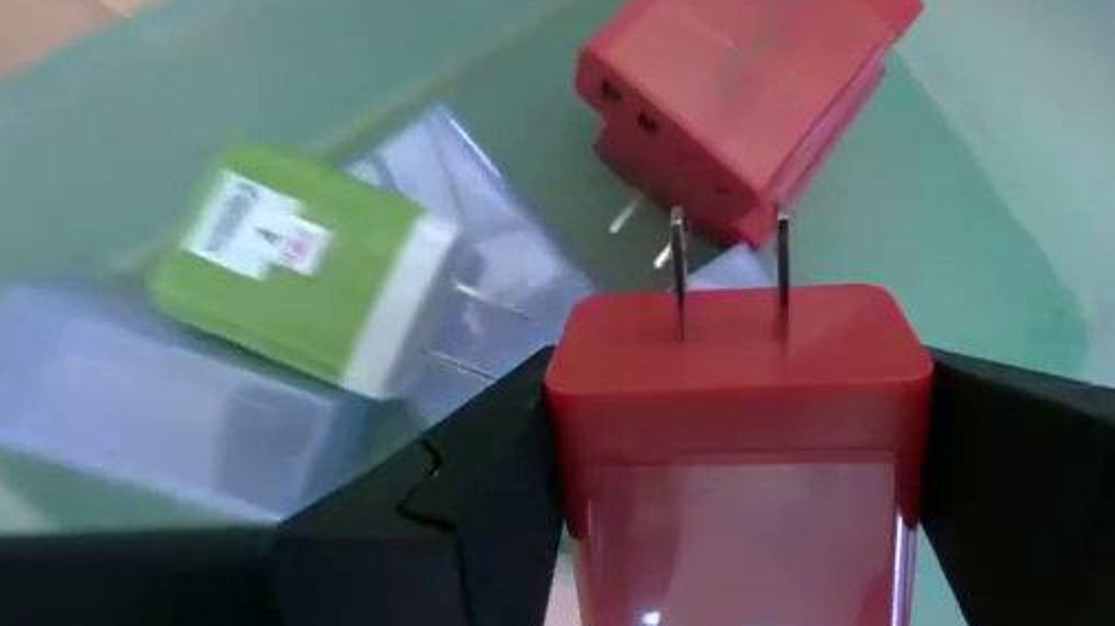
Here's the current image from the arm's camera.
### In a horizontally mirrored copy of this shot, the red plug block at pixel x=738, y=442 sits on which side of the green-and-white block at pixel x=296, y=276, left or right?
Left.

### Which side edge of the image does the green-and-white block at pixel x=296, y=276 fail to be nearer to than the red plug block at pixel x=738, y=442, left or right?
Right.

